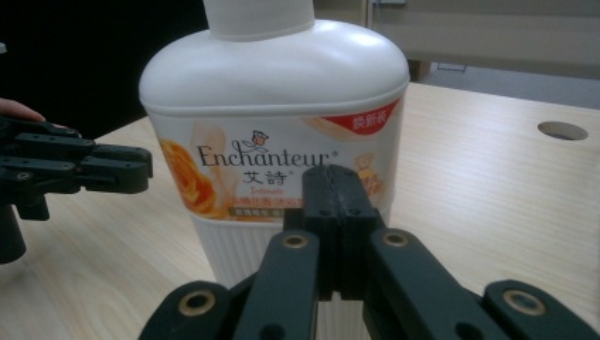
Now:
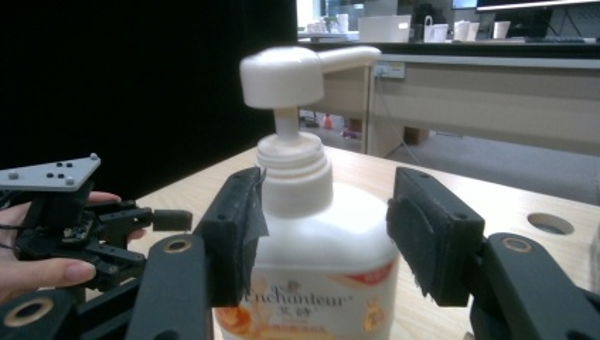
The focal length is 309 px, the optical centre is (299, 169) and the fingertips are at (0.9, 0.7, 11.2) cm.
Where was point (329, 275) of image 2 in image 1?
[303, 119]
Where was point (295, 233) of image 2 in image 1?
[254, 58]
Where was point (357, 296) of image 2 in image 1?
[343, 151]
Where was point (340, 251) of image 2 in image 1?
[316, 79]
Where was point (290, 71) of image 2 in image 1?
out of view
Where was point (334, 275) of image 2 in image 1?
[311, 119]
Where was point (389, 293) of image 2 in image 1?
[390, 153]
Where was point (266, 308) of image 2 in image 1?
[230, 173]
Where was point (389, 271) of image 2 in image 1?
[390, 116]
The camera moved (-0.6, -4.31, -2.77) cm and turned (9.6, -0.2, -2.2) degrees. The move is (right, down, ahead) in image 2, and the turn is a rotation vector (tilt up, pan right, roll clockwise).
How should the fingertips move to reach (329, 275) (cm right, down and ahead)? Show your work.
Match in image 1: (303, 119)
Lens distortion: small
Corrected for the turn = (303, 119) rotated by (-9.6, 0.2, 2.2) degrees = (305, 171)
Shift in y = 171 - 275 = -104 px
Pixels from centre = 171 - 169 = 2 px
Depth = (focal length · move down - pixels from centre · move ahead) / shift = (309 · (-4.31) - 2 · (-2.77)) / (-104) = (-1331.79 - (-5.54)) / (-104) = -1326.25 / (-104) = 12.8 cm
Right of the camera = (x - centre x) · depth / focal length = (329 - 299) · 12.8 / 309 = 1.2 cm
Down from the camera = (y - centre y) · depth / focal length = (275 - 169) · 12.8 / 309 = 4.4 cm
Offset = (right, down, depth) - fingertips = (1.2, 4.4, 12.8) - (0.9, 0.7, 11.2) = (0.3, 3.7, 1.6) cm
Between the fingers? no
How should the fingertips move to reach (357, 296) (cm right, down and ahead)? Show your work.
Match in image 1: (343, 151)
Lens distortion: small
Corrected for the turn = (343, 151) rotated by (-9.6, 0.2, 2.2) degrees = (344, 205)
Shift in y = 205 - 296 = -91 px
Pixels from centre = 205 - 169 = 36 px
Depth = (focal length · move down - pixels from centre · move ahead) / shift = (309 · (-4.31) - 36 · (-2.77)) / (-91) = (-1331.79 - (-99.72)) / (-91) = -1232.07 / (-91) = 13.5 cm
Right of the camera = (x - centre x) · depth / focal length = (357 - 299) · 13.5 / 309 = 2.5 cm
Down from the camera = (y - centre y) · depth / focal length = (296 - 169) · 13.5 / 309 = 5.5 cm
Offset = (right, down, depth) - fingertips = (2.5, 5.5, 13.5) - (0.9, 0.7, 11.2) = (1.6, 4.8, 2.3) cm
Between the fingers? no
